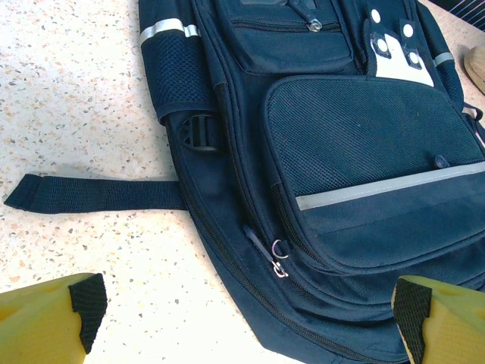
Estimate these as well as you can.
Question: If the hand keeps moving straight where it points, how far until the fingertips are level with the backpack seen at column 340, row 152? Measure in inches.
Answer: 6.2

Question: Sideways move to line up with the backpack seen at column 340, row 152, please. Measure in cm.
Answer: 7.6 right

